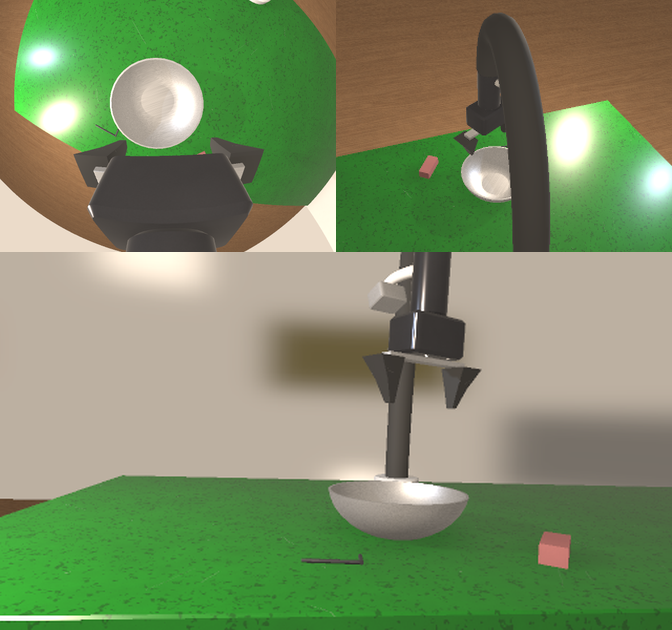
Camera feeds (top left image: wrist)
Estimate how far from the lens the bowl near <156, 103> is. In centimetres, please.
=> I'd say 28.3cm.
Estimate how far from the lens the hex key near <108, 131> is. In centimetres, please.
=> I'd say 31.1cm.
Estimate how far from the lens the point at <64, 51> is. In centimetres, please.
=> I'd say 23.7cm.
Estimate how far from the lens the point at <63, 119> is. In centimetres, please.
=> I'd say 30.3cm.
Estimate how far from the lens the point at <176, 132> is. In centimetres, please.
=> I'd say 28.3cm.
